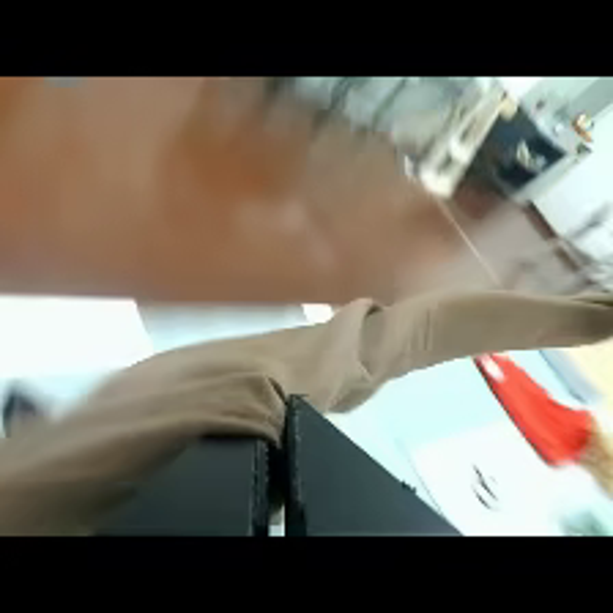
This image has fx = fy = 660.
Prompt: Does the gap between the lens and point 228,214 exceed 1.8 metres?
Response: No.

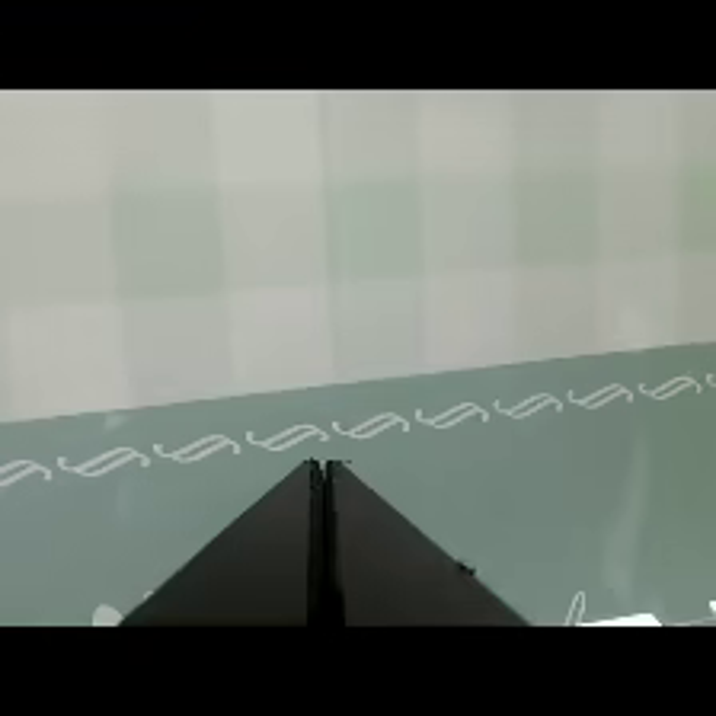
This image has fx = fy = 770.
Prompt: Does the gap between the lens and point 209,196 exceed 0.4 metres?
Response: No.

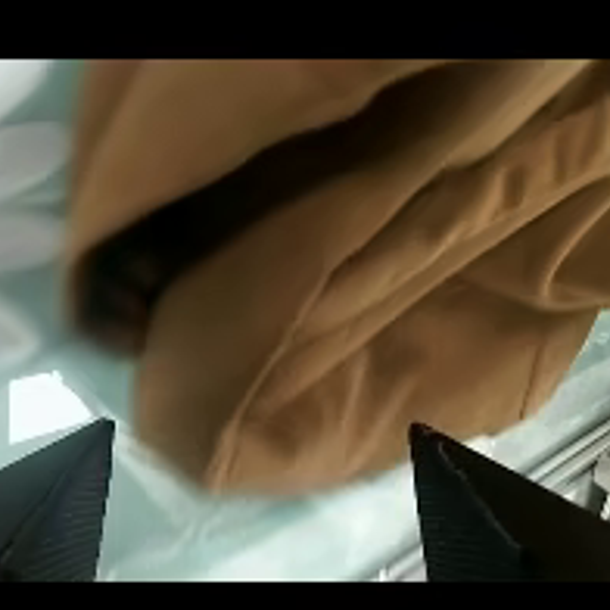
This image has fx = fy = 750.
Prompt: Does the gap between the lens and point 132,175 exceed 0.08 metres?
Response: Yes.

